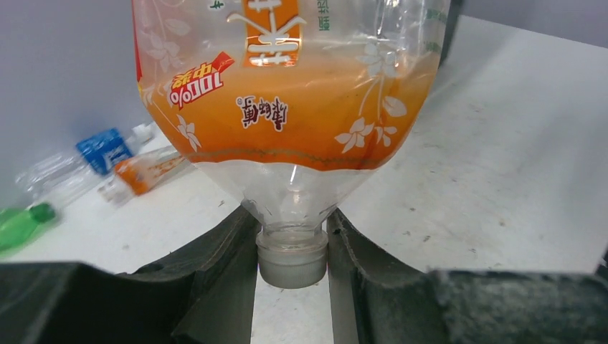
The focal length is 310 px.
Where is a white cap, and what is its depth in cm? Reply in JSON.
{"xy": [292, 268], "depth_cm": 11.0}
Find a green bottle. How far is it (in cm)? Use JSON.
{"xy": [21, 221], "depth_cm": 47.3}
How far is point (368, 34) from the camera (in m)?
0.084
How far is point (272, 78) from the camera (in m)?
0.086
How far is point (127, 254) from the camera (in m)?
0.454
